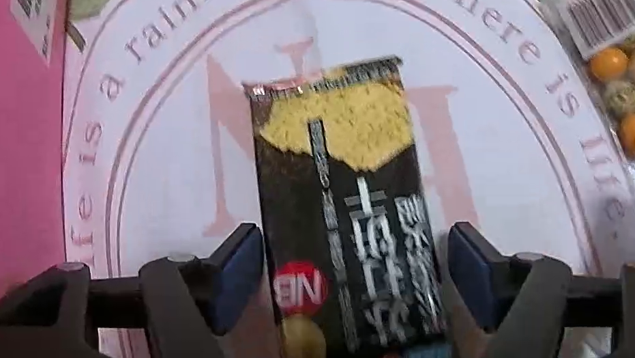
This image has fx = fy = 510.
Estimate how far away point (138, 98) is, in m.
0.186
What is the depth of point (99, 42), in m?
0.196
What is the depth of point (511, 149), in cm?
18.4
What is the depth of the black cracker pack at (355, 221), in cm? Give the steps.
True size ≈ 4.7 cm
Edge pixels: (266, 237), (426, 210)
Size in the image = √((426 - 266)² + (237 - 210)²) = 162 px
Depth = focal length · true size / size in the image = 510 · 4.7 / 162 = 14.8 cm
